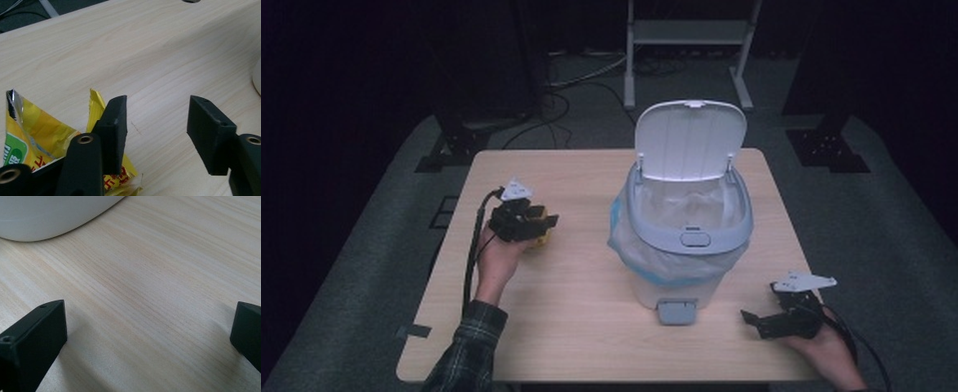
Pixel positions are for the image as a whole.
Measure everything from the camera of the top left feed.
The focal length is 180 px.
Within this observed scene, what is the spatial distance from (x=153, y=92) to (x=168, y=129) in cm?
5.6

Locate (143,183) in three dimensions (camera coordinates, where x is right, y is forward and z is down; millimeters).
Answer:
(13, 174, 84)

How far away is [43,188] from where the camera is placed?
0.063 metres

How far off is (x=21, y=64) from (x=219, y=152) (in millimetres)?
291

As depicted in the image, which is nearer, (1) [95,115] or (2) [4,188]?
(2) [4,188]

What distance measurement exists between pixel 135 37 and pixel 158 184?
234 millimetres

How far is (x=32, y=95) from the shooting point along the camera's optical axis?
0.239 metres

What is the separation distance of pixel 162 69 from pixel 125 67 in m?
0.053

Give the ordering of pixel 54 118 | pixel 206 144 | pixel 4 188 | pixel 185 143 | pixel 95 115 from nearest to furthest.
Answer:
pixel 4 188 → pixel 206 144 → pixel 95 115 → pixel 54 118 → pixel 185 143

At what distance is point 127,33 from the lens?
312mm

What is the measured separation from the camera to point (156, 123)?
0.211m

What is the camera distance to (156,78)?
252mm

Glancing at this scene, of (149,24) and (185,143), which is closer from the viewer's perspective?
(185,143)

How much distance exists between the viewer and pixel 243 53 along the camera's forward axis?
0.280 meters

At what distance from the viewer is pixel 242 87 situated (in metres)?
0.238

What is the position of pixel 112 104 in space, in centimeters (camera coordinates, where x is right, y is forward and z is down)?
(-1.0, 9.6, 0.3)

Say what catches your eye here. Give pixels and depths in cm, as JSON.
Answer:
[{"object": "wrapper", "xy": [34, 135], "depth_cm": 13.7}]

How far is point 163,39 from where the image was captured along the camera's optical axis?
11.89 inches
